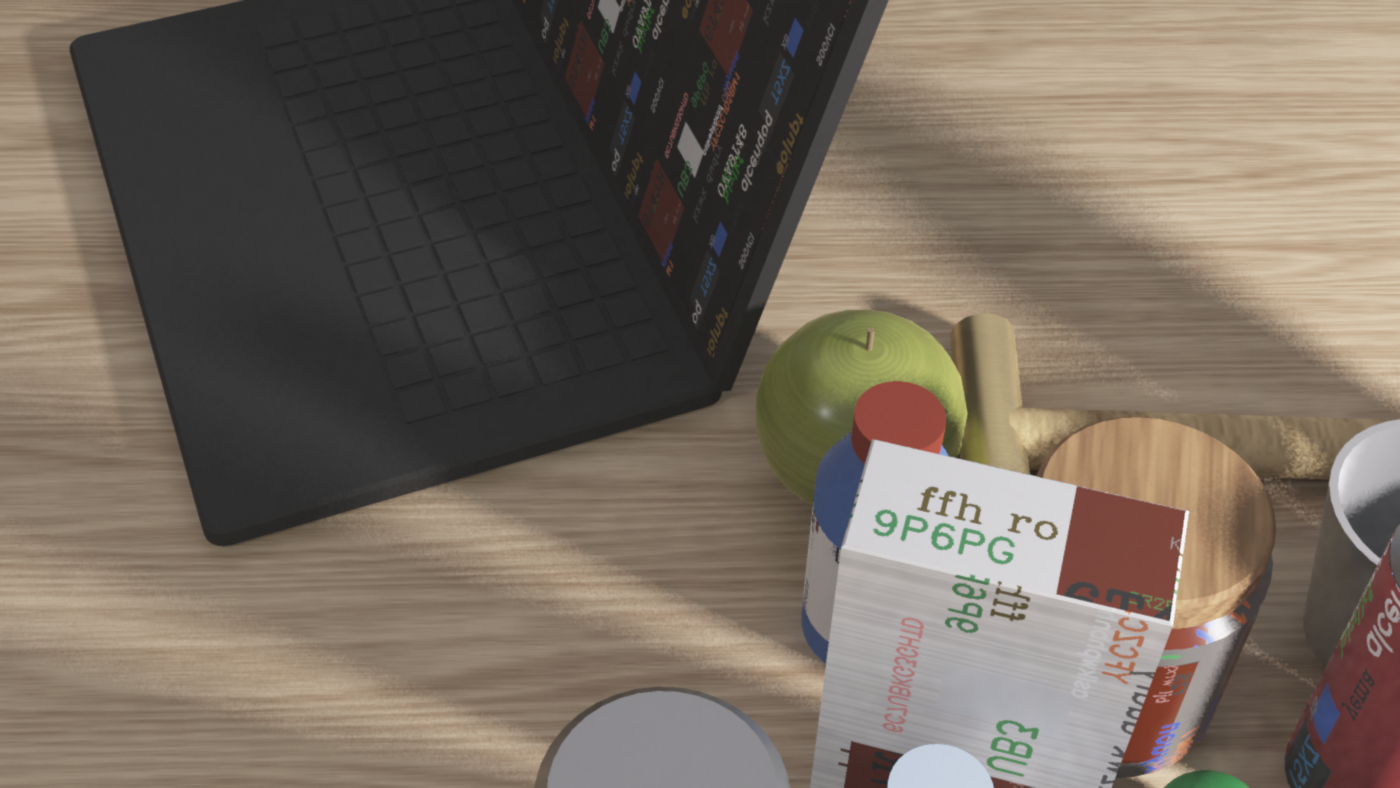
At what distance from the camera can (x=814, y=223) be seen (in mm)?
846

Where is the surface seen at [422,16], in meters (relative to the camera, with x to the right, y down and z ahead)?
(-0.134, -0.183, 0.915)

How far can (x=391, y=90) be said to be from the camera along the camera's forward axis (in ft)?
2.884

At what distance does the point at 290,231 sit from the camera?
819 millimetres

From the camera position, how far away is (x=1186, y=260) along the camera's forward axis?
83.5 cm

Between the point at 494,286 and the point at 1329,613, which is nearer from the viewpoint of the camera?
the point at 1329,613

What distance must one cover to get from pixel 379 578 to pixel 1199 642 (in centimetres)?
30.4

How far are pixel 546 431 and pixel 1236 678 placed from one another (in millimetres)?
279

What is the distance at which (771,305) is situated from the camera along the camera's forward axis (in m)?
0.813

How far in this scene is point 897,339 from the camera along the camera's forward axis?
0.703 metres

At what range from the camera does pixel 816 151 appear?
0.685 m

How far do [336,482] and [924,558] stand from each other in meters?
0.296

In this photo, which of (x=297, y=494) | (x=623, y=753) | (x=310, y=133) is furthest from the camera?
(x=310, y=133)

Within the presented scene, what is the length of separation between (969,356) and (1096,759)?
0.238m

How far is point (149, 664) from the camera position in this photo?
690 mm

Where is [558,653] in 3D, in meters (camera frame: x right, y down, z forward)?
(-0.052, 0.096, 0.697)

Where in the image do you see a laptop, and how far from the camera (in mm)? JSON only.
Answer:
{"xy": [451, 224], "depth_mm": 823}

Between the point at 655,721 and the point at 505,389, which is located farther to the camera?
the point at 505,389
